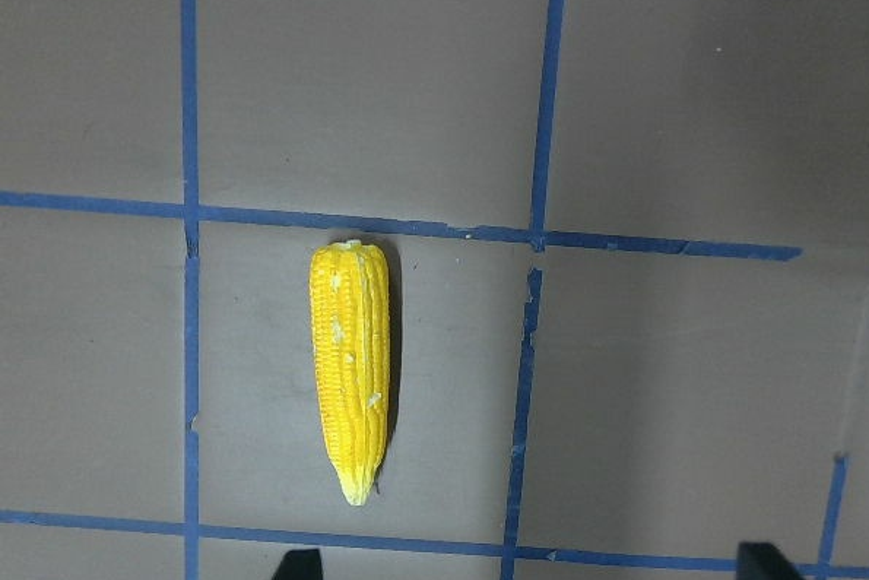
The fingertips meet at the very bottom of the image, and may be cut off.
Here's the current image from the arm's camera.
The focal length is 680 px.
If I want the fingers aimed exactly at the corn at <348, 276>, how do I shift them without going forward? -> left: 9.0 centimeters / up: 5.6 centimeters
From the fingertips, how far forward (along the gripper axis) is the corn at <348, 276>? -> 27.1 centimeters
